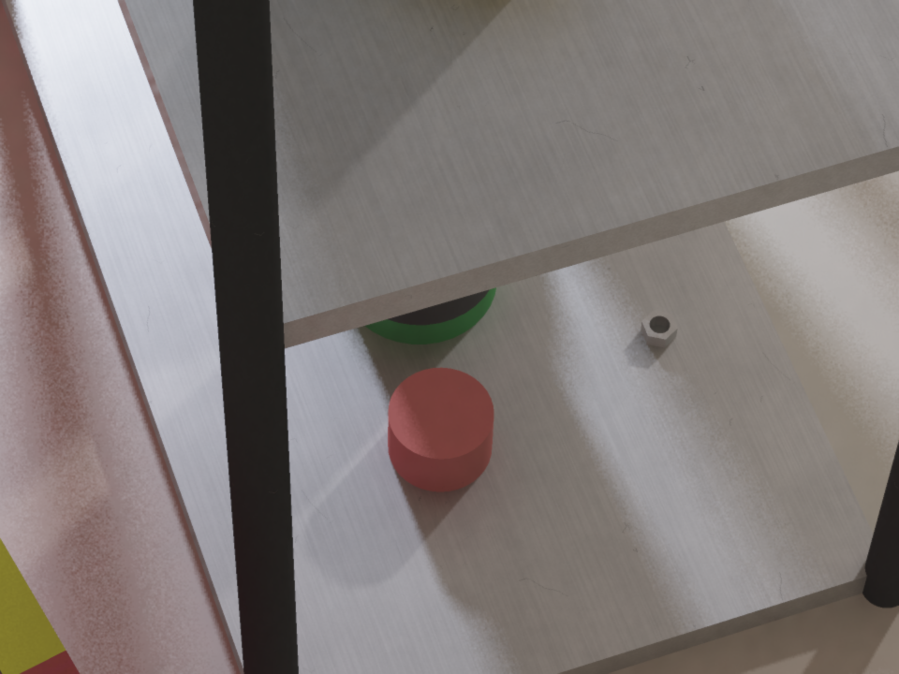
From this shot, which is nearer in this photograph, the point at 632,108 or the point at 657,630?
the point at 632,108

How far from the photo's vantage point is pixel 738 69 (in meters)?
1.037

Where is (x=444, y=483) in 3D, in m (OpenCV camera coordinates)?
(-0.002, 0.058, 1.300)

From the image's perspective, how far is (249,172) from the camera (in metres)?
0.895

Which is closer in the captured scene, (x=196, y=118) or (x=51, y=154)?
(x=196, y=118)

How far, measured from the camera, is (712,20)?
3.437 ft

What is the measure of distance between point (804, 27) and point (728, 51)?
0.027 meters

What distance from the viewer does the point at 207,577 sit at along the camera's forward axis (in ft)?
4.253

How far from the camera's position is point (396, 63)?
103.6cm

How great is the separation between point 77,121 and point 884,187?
0.344 m

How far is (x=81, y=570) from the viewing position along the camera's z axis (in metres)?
1.301

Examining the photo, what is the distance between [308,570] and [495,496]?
8.1 cm

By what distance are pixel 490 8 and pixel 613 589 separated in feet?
1.036

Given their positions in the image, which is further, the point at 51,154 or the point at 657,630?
the point at 51,154

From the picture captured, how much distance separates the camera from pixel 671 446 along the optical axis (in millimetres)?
1319

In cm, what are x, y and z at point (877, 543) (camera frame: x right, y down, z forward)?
(16.4, 7.9, 126.5)

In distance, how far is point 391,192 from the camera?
1.010 meters
